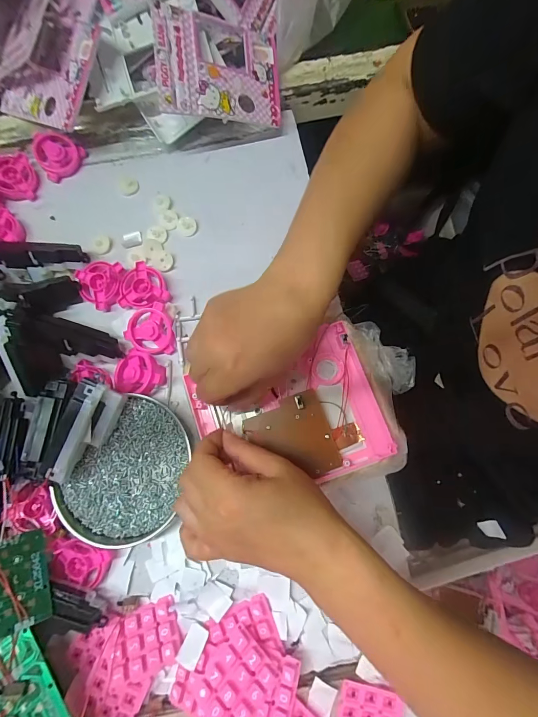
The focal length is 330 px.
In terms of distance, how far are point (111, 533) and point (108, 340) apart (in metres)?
0.187

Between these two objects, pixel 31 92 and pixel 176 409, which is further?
pixel 31 92

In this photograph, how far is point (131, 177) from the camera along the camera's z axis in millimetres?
411

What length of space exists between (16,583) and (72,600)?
0.048m

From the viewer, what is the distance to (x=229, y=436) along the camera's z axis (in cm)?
27.2

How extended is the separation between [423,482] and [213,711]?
0.955 feet

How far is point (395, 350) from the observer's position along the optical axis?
1.057ft

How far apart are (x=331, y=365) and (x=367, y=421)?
6.2 centimetres

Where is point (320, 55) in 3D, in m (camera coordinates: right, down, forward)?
(0.067, -0.391, 0.430)

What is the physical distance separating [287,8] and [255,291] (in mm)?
360

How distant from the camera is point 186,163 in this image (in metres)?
0.419

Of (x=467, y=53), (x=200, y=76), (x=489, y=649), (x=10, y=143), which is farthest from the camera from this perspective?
(x=10, y=143)

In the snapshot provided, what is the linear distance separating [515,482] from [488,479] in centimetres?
2.5

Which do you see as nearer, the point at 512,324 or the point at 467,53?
the point at 512,324

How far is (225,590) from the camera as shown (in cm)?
31.0

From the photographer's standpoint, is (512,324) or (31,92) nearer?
(512,324)

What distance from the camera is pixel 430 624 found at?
0.676ft

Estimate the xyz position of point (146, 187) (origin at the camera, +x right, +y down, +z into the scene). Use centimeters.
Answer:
(-15.1, -21.0, 41.0)

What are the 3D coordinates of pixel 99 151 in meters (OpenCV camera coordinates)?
(-0.217, -0.264, 0.426)

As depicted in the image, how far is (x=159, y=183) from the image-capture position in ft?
1.345

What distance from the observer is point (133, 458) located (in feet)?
1.094

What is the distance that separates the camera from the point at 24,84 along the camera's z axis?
1.317 feet

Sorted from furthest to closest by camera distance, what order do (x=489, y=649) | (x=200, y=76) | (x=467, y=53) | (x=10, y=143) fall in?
(x=10, y=143) → (x=200, y=76) → (x=467, y=53) → (x=489, y=649)
